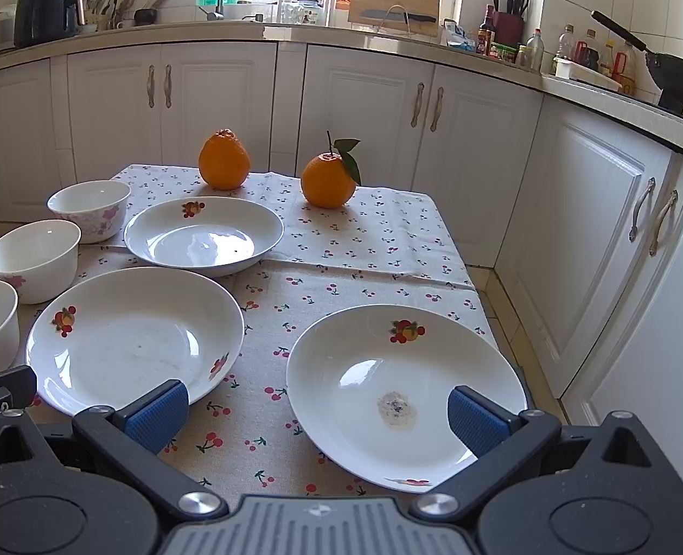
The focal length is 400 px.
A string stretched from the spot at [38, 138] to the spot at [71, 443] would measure 1.613 metres.
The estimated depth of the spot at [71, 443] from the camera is 0.071 metres.
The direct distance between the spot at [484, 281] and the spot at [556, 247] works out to 0.465 metres.
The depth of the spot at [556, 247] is 1.021 metres.
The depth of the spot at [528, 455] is 0.069 metres.
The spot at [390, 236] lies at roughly 0.548 metres from the camera.
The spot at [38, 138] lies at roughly 1.138 metres from the camera.
